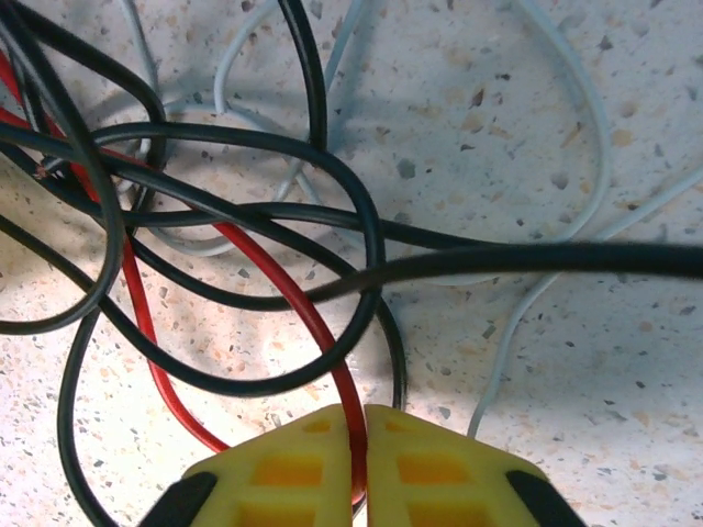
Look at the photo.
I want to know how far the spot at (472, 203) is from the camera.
8.3 cm
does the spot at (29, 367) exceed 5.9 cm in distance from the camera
yes
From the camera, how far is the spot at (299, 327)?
10.5 cm
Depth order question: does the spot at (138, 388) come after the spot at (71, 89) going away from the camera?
yes
